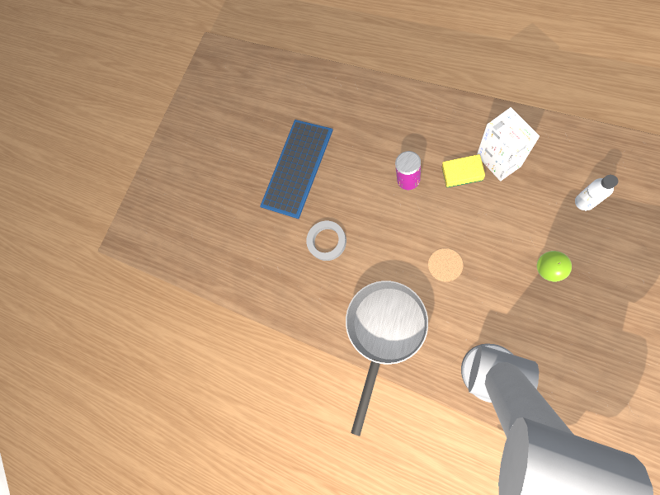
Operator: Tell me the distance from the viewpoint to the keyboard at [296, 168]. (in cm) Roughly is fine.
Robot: roughly 123 centimetres
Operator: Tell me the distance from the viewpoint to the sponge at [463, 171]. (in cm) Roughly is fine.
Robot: roughly 110 centimetres
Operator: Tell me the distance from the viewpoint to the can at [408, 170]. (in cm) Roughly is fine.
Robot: roughly 104 centimetres
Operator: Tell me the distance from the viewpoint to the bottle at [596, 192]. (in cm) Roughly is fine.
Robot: roughly 95 centimetres
